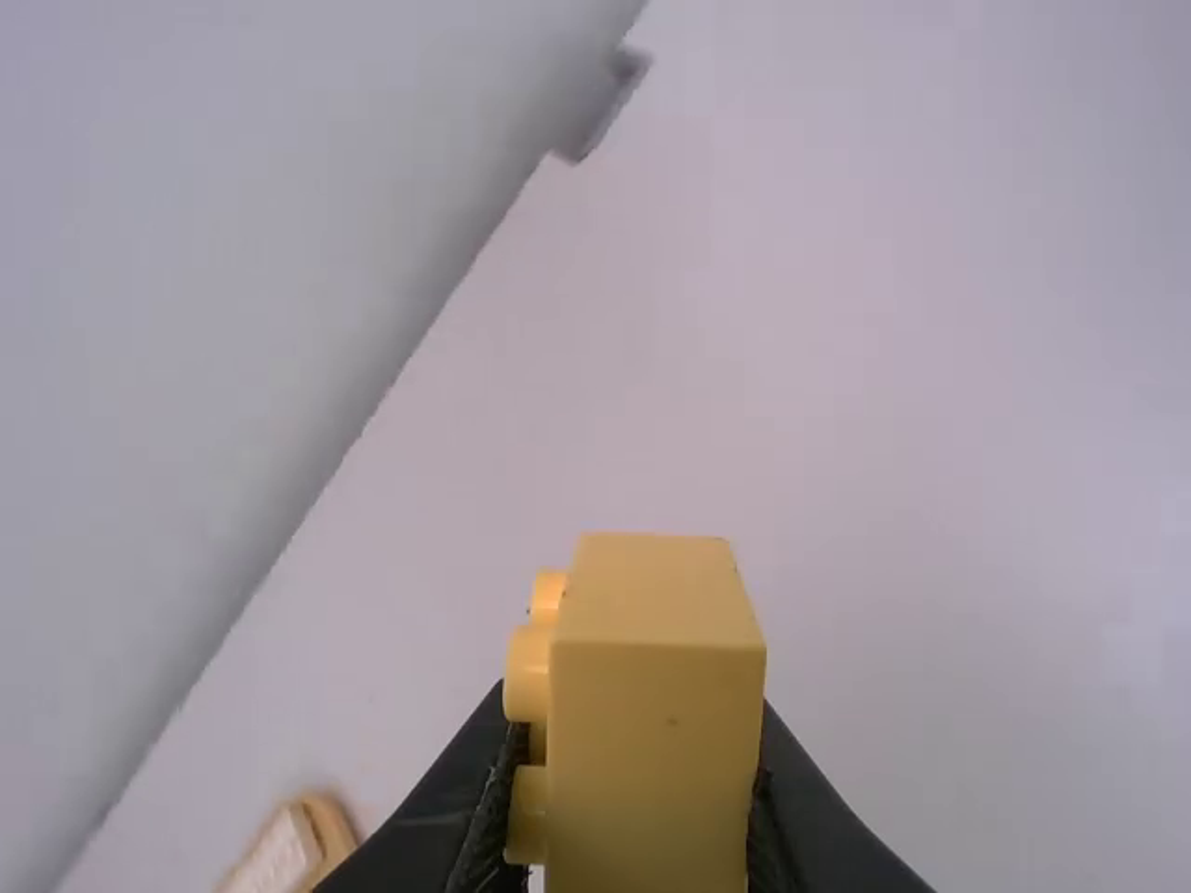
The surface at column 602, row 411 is 0.0 centimetres above the table.
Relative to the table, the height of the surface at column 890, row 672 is 0.0 centimetres.
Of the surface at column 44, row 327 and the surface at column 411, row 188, the surface at column 411, row 188 is lower.
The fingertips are 17.7 centimetres off the table.
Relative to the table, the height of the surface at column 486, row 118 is 2.6 centimetres.
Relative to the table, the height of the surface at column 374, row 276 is 2.9 centimetres.
